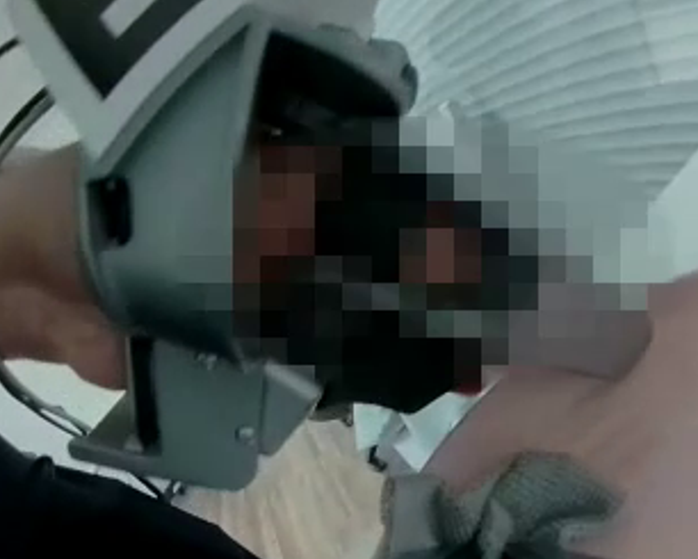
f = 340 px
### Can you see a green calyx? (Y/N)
N

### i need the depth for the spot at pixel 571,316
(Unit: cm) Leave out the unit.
7.0

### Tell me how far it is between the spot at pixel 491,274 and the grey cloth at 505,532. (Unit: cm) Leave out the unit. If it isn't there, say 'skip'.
8.3

